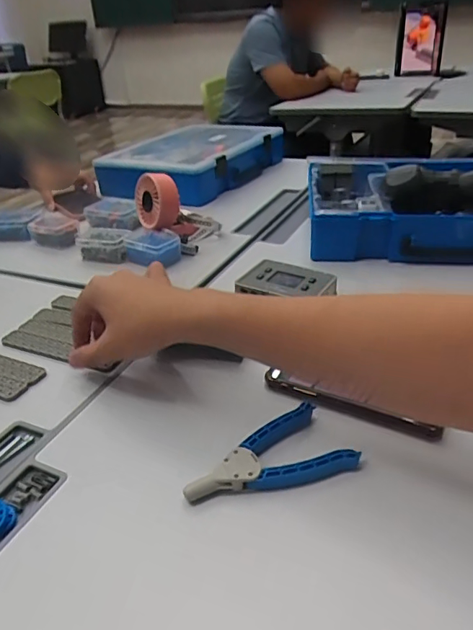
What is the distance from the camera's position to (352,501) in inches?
14.38

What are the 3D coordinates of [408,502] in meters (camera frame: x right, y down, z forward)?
(0.126, 0.137, 0.362)

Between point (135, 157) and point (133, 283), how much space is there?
573 millimetres

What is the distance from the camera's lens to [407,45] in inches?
83.93

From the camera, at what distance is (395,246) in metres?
0.66

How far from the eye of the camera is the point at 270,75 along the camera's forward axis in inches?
76.57

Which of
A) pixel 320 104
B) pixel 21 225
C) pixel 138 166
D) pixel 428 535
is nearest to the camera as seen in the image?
pixel 428 535

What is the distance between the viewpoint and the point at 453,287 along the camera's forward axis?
676 mm

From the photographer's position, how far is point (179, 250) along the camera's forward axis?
69.6cm

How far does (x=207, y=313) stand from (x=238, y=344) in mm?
35

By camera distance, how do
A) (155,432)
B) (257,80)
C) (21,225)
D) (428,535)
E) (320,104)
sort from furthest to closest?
(257,80), (320,104), (21,225), (155,432), (428,535)

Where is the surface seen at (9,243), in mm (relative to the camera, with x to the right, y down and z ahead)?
(-370, -117, 805)

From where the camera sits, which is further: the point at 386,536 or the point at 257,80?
the point at 257,80

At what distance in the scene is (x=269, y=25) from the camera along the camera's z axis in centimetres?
182.2

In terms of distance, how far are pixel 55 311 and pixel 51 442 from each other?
22.9 cm

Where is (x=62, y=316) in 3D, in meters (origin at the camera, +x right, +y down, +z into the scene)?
(-0.206, 0.002, 0.586)

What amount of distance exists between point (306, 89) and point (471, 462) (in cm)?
193.5

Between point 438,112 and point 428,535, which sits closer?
point 428,535

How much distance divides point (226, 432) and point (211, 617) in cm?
14.0

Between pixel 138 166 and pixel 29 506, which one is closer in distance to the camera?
pixel 29 506

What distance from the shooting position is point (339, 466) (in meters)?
0.37

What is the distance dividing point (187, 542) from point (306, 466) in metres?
0.10

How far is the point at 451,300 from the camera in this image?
325 millimetres
